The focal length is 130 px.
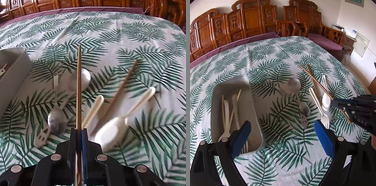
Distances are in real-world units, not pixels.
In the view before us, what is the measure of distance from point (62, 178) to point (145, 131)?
0.157 metres

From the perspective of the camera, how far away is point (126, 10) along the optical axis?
0.890 meters

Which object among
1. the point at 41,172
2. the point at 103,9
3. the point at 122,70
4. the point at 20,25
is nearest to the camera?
the point at 41,172

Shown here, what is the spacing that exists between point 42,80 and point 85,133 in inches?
7.58

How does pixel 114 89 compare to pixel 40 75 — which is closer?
pixel 114 89

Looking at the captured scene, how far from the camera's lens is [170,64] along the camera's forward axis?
0.278 metres

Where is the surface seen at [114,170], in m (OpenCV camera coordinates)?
(0.014, 0.046, 0.066)

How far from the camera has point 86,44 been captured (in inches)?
13.47

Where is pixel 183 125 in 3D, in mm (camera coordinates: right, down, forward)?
(164, 53, 180)

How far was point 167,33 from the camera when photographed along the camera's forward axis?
397mm

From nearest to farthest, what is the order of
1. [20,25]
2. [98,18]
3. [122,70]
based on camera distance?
1. [122,70]
2. [98,18]
3. [20,25]

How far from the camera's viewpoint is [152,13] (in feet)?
2.361

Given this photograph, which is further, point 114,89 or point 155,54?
point 155,54

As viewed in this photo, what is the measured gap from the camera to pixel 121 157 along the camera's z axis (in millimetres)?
159

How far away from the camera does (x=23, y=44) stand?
15.36 inches

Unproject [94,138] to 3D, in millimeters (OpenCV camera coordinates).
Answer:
(3, 66, 178)

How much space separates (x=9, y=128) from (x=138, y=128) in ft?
0.736

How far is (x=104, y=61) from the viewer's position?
288 mm

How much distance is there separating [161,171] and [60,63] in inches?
11.73

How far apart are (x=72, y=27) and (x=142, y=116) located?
0.397 meters

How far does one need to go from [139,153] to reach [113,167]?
0.115 m

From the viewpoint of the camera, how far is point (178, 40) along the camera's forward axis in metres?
0.369
